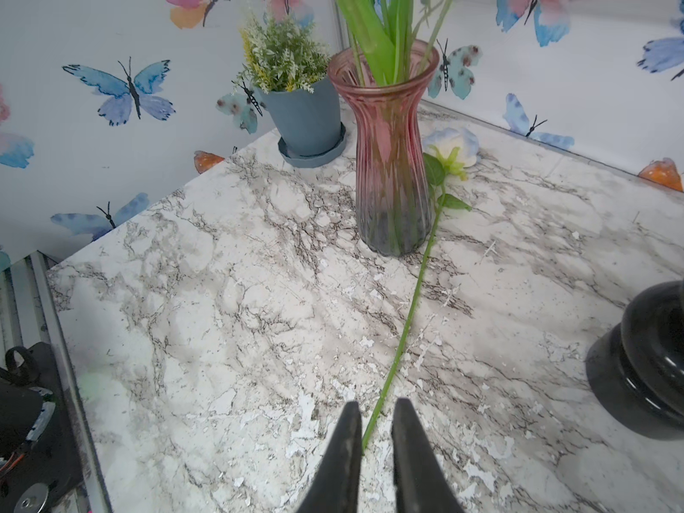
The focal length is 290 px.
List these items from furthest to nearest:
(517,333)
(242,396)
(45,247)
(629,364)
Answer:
(45,247)
(242,396)
(517,333)
(629,364)

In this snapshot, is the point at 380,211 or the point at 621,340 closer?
the point at 621,340

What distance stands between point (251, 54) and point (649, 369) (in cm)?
57.2

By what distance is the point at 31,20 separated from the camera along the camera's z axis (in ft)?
1.404

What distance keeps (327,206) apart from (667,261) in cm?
45.6

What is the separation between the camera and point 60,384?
0.383m

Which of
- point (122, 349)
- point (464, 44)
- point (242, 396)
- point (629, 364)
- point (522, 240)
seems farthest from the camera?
point (464, 44)

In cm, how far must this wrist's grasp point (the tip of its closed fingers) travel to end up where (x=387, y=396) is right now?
22.4

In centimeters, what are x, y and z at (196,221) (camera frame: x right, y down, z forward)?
(-24.6, -5.6, 51.6)

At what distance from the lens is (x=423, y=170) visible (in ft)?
1.059

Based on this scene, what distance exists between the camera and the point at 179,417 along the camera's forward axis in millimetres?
334

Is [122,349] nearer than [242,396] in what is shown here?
No

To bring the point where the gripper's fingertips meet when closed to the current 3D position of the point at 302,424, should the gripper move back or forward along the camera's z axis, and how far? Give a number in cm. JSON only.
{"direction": "forward", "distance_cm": 20.7}

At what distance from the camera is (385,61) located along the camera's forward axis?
25.3 cm

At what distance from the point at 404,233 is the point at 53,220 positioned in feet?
1.969

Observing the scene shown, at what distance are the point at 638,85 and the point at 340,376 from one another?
0.530 meters

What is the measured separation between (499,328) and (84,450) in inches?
18.30

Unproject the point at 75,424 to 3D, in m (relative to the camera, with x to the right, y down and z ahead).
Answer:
(-0.294, 0.174, 0.352)

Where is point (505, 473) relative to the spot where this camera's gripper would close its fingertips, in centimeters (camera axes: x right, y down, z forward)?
(13.5, 12.9, 14.6)

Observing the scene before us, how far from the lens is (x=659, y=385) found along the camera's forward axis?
183mm

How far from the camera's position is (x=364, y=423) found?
0.289 meters

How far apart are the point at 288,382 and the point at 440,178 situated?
1.118 feet

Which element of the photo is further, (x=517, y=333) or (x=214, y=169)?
(x=214, y=169)

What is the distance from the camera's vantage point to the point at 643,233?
0.336 metres

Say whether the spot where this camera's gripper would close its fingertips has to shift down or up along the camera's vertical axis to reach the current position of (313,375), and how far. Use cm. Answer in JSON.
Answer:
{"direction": "down", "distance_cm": 7.4}

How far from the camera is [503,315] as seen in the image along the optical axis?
0.317 meters

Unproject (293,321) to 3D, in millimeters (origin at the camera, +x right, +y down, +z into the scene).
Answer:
(-58, 76, 370)
